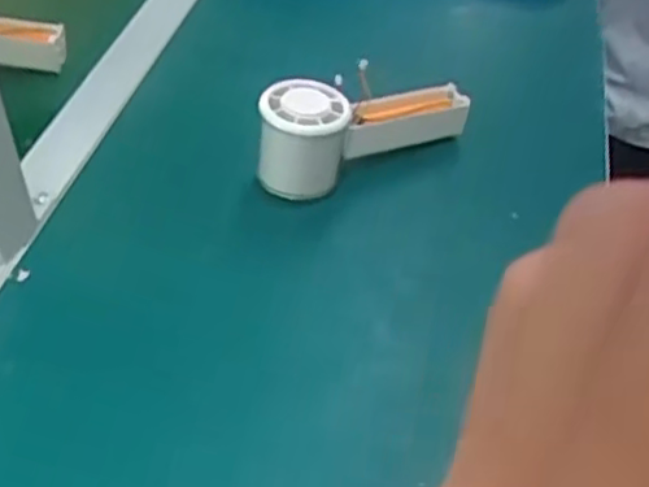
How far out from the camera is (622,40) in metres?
0.88

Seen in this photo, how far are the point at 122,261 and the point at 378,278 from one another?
0.16m

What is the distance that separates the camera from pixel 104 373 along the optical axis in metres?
0.45

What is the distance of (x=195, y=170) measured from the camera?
0.56 meters

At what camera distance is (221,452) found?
0.43 metres

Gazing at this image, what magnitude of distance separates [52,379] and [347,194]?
21.4 cm

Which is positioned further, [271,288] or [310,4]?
[310,4]

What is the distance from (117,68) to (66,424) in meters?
0.52

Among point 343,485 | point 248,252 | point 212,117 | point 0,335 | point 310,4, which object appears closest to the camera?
point 343,485

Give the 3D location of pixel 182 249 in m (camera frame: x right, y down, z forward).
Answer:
(-0.089, 0.004, 0.509)

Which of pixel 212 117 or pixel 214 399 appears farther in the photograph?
pixel 212 117

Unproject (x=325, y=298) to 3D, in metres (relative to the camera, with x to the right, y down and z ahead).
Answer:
(0.000, 0.032, 0.482)

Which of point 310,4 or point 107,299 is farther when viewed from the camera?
point 310,4

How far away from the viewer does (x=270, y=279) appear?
0.49 m

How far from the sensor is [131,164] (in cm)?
55.8

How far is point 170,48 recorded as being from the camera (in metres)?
0.64

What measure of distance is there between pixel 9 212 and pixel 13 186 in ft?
0.05

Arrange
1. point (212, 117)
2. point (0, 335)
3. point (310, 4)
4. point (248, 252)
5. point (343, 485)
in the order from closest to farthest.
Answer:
point (343, 485) → point (0, 335) → point (248, 252) → point (212, 117) → point (310, 4)

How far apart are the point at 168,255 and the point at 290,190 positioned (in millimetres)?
89

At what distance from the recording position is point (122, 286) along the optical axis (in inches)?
19.42

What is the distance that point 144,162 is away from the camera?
563mm

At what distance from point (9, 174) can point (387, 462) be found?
0.890 ft

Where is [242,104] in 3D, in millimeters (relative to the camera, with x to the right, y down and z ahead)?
(-65, -110, 649)
